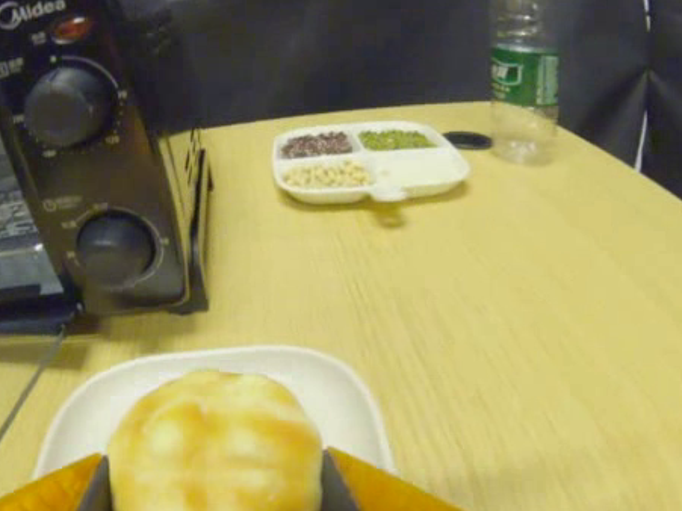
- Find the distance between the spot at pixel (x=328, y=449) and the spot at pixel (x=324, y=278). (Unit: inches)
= 5.9
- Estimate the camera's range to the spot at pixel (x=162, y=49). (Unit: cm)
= 24.5
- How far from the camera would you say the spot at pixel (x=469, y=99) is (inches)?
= 27.5
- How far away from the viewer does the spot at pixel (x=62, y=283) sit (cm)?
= 21.5
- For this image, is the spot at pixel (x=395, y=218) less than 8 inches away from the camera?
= no
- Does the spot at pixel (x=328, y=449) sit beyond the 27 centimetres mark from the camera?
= no
